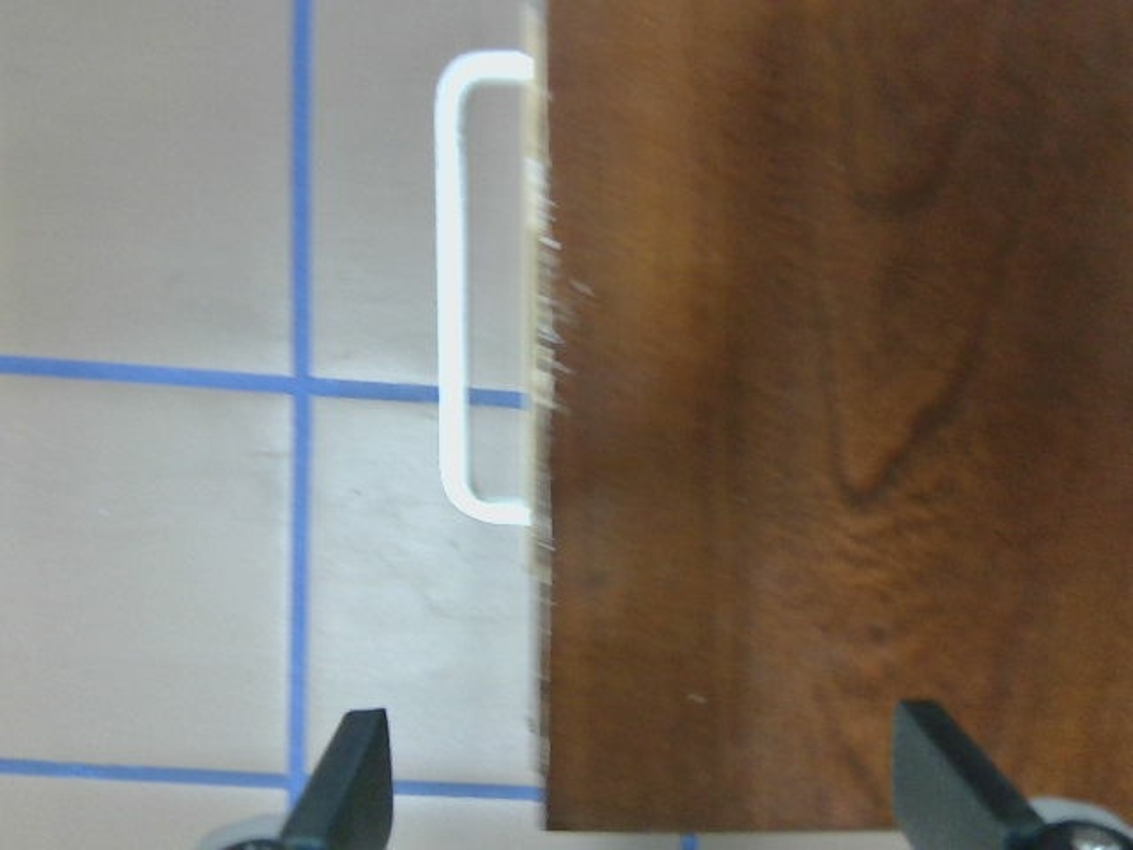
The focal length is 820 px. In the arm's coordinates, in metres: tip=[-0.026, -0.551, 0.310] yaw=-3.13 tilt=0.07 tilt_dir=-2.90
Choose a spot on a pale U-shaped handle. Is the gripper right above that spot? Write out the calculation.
Pale U-shaped handle: at (459, 285)
Where the gripper would land: (561, 475)
Gap right in the picture ≈ -0.054 m
Gap up in the picture ≈ 0.109 m
Picture right, in the arm's axes = (cos(yaw), sin(yaw)) = (cos(-3.13), sin(-3.13)) = (-1.000, -0.012)
Picture up, in the arm's axes = (-sin(yaw), cos(yaw)) = (0.012, -1.000)
Move = gap right × picture right + gap up × picture up = -0.054 × (-1.000, -0.012) + 0.109 × (0.012, -1.000) = (0.055, -0.108) m
Goal = tip + move = (-0.026, -0.551) + (0.055, -0.108) = (0.029, -0.659) m
Distance to move = √(0.055² + (-0.108)²) = 0.121 m
Lined up (within 0.02 m)? 0.121 ≥ 0.02, so no
